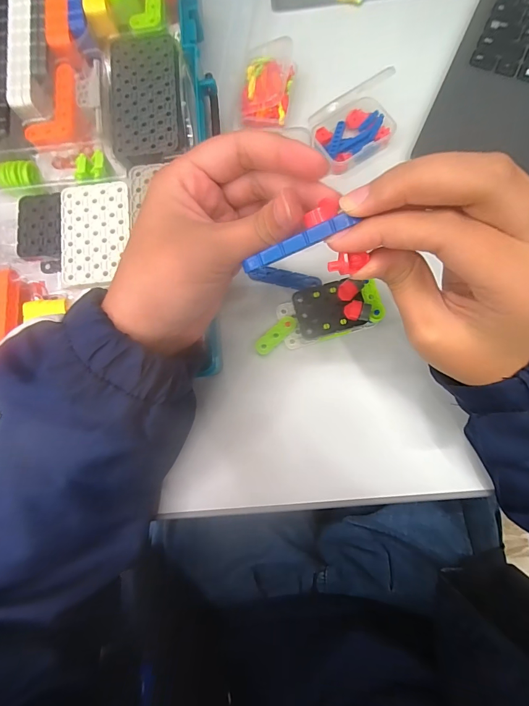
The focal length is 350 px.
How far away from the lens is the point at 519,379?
6.58 inches

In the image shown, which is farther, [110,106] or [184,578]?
[184,578]

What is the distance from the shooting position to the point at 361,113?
0.30 meters

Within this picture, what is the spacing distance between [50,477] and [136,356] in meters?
0.09

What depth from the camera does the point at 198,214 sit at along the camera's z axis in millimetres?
174

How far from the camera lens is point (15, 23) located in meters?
0.28

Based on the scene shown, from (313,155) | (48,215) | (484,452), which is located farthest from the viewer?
(48,215)

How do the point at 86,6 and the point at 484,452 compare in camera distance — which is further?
the point at 86,6

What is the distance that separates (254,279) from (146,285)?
13.2 centimetres

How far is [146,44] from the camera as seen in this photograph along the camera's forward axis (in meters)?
0.28

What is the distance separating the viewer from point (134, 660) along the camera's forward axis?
233 mm

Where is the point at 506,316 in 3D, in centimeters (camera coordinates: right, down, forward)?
(9.5, -1.4, 13.7)

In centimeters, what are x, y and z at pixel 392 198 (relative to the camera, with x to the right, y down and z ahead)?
(4.7, -5.7, 13.0)

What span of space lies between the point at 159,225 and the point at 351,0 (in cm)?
34.6

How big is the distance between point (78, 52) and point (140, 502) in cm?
34.8

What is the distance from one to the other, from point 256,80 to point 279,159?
20.7cm

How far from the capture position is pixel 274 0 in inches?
13.47

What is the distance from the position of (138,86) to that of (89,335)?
21.8cm

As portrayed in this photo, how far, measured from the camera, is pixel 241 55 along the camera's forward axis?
0.32 m

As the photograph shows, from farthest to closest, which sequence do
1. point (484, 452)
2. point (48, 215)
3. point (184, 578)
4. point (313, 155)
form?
point (184, 578)
point (48, 215)
point (484, 452)
point (313, 155)

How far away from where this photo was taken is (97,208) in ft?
0.85

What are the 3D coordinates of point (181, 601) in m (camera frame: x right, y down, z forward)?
(-0.080, 0.238, 0.335)

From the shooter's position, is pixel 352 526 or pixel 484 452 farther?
pixel 352 526
